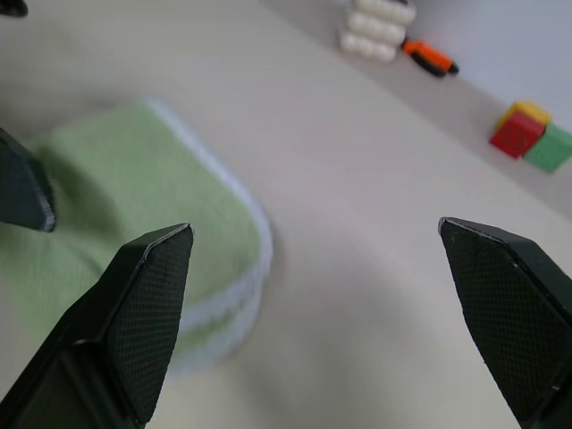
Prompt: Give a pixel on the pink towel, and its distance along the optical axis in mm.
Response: pink towel not visible

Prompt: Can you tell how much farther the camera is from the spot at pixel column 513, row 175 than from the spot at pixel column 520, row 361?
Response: 313 millimeters

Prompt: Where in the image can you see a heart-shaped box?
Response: can't see any heart-shaped box

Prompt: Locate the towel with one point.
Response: column 147, row 210

